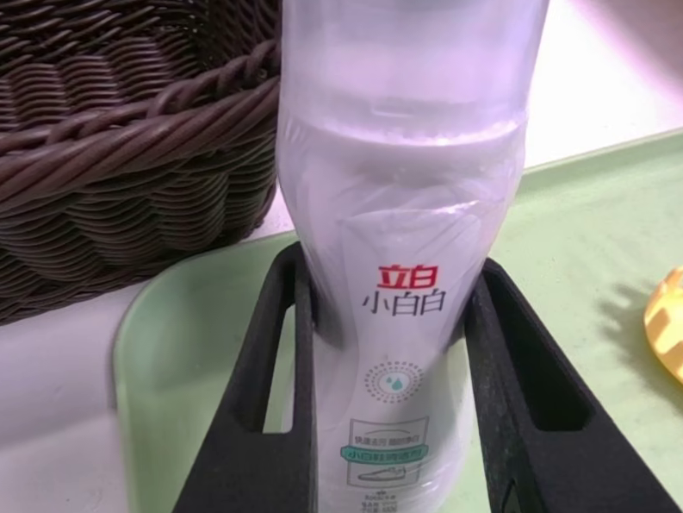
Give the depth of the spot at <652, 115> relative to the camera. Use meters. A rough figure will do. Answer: About 0.26 m
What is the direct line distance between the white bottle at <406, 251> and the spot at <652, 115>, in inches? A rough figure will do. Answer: About 8 in
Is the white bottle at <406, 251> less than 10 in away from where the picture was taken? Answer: Yes
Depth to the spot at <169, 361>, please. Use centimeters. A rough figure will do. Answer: About 19 cm
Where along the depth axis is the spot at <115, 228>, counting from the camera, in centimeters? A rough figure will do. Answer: About 16 cm
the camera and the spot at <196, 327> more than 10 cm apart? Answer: Yes
